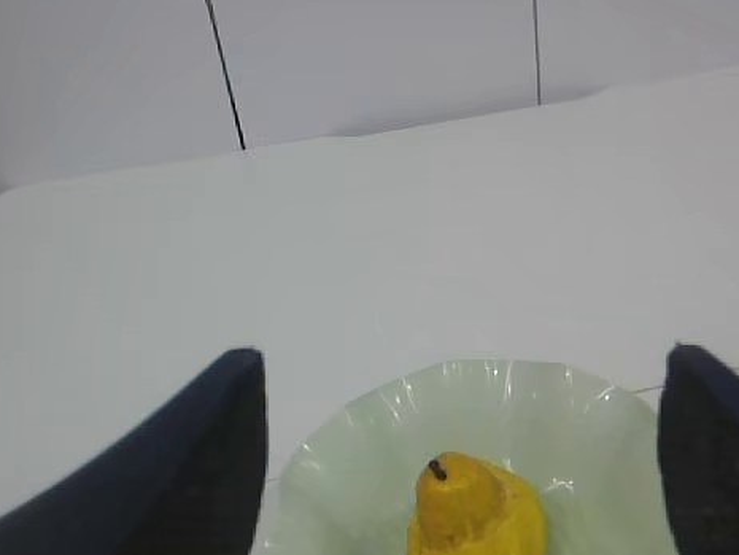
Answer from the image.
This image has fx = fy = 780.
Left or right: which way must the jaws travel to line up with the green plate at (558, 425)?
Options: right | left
right
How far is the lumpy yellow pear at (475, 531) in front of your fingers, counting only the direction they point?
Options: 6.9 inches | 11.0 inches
6.9 inches
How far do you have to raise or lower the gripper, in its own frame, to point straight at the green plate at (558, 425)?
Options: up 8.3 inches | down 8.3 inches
down 8.3 inches
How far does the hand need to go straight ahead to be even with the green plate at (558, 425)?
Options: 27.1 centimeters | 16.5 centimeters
27.1 centimeters
